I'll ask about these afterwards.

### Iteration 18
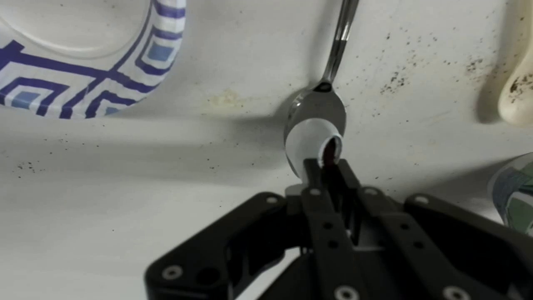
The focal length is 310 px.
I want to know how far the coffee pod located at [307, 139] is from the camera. 17.6 centimeters
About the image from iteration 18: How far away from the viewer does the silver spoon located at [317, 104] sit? 19.7 centimeters
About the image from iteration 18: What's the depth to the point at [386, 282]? 8.3 centimeters

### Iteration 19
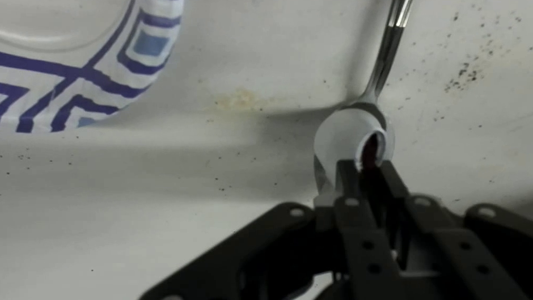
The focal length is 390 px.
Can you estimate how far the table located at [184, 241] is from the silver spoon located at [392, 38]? 19.2 centimeters
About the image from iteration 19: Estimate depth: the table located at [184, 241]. 27.6 centimeters

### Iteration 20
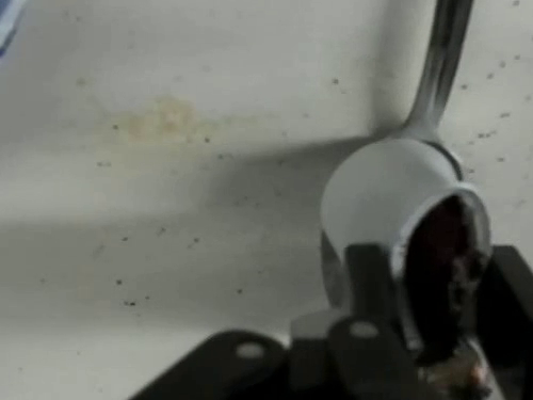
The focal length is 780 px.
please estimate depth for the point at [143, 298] 23.6 centimeters
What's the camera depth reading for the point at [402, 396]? 10.0 centimeters

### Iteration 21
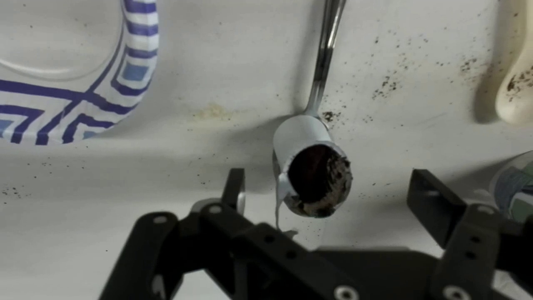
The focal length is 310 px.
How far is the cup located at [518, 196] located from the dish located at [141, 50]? 25.7 centimeters
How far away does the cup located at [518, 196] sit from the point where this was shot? 21.5 centimeters
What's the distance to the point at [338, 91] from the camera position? 19.1 centimeters
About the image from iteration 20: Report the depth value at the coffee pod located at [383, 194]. 17.9 centimeters
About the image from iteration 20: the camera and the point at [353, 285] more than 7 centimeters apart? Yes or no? yes
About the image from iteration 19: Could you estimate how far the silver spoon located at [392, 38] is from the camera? 17.2 centimeters
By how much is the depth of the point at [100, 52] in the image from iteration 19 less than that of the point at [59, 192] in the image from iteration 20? 4.2 centimeters
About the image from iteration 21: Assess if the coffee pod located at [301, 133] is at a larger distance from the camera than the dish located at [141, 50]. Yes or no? yes
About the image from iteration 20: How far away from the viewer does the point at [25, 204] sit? 21.5 centimeters
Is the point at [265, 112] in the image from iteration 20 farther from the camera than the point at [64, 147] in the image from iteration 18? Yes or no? no
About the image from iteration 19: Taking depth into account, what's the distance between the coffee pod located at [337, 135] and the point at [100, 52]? 10.9 centimeters
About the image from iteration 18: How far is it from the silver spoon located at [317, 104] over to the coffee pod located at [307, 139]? 3.3 centimeters
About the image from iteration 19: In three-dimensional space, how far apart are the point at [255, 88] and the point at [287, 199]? 8.1 centimeters
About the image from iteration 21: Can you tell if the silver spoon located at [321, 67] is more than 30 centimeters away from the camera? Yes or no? no
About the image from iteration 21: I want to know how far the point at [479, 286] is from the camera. 7.1 centimeters
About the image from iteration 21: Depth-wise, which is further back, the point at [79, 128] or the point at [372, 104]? the point at [372, 104]
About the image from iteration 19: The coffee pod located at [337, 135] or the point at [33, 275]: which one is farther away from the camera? the point at [33, 275]
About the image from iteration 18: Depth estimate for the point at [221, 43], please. 18.4 centimeters
